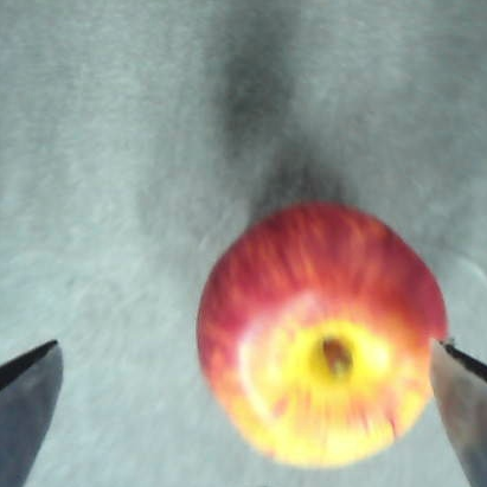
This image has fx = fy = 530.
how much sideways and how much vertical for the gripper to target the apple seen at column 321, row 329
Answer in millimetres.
Move 18 mm right and 4 mm up.
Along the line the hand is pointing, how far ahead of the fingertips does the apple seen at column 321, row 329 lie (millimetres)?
Roughly 6 mm.
